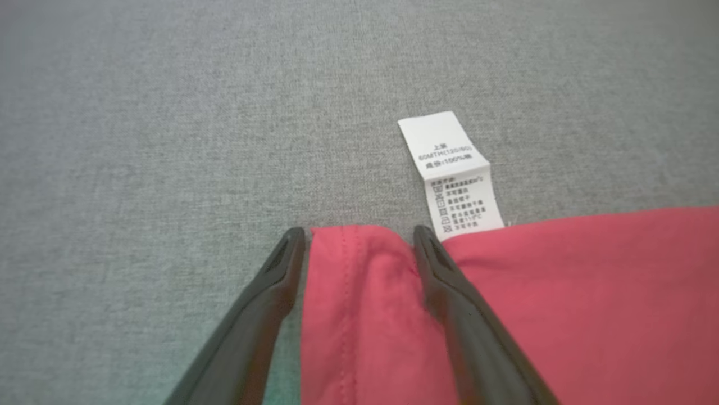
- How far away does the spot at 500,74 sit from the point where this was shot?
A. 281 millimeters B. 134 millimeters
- B
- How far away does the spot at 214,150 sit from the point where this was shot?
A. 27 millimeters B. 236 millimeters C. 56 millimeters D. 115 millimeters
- D
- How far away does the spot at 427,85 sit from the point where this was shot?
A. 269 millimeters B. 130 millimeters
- B
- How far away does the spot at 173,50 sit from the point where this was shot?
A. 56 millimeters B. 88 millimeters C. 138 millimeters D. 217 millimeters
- C
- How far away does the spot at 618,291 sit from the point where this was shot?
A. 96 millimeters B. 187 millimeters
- A
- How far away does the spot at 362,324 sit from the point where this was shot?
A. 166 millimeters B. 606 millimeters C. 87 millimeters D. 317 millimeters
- C
